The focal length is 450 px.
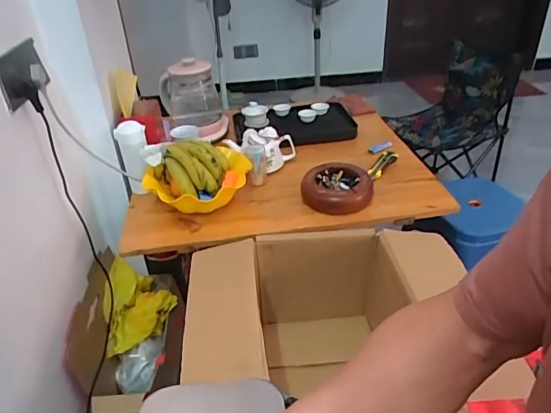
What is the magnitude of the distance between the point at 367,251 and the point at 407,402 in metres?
0.59

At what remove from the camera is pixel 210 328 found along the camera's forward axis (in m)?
0.79

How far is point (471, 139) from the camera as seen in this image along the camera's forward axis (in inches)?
73.28

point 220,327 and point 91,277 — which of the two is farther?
point 91,277

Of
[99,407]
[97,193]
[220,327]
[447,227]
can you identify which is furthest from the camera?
[447,227]

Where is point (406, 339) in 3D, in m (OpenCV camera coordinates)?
(0.117, 0.119, 0.402)

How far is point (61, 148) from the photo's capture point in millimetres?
900

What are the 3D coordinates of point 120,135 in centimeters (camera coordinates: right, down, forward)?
(-36.3, -16.5, 104.5)

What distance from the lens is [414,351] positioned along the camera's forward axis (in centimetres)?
39.4

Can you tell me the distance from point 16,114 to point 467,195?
1159mm

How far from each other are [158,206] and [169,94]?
1.296ft

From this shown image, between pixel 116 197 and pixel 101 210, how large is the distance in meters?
0.05

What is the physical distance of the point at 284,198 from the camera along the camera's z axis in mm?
1108

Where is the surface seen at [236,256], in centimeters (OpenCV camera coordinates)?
(-7.7, 9.9, 89.0)

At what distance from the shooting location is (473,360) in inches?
15.67

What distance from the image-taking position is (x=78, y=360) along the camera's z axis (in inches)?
41.36

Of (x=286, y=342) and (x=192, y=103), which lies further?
(x=192, y=103)

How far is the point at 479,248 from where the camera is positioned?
117.2 centimetres

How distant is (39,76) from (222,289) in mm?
523

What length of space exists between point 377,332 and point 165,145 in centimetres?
74.2

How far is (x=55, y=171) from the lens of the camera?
35.41 inches

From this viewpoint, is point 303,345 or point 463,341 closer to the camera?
point 463,341

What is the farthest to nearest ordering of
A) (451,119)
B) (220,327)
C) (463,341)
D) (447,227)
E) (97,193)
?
(451,119) → (447,227) → (97,193) → (220,327) → (463,341)
